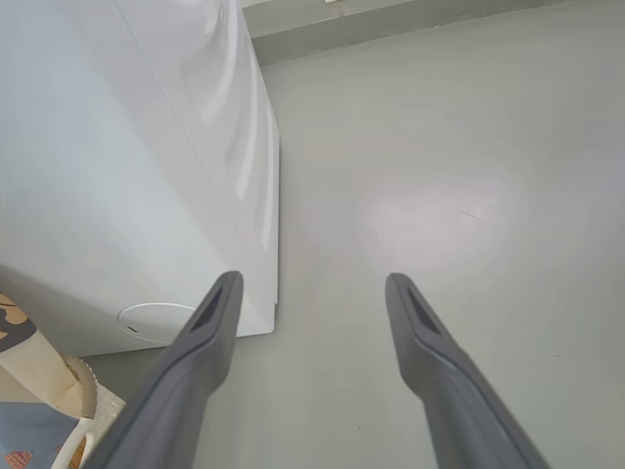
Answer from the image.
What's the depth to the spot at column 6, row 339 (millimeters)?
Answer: 288
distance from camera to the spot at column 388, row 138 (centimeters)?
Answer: 65.1
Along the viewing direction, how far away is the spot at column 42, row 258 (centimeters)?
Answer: 29.7
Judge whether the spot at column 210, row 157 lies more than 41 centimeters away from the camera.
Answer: nope
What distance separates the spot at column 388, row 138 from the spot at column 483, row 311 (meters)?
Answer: 0.352
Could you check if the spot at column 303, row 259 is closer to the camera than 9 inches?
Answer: nope
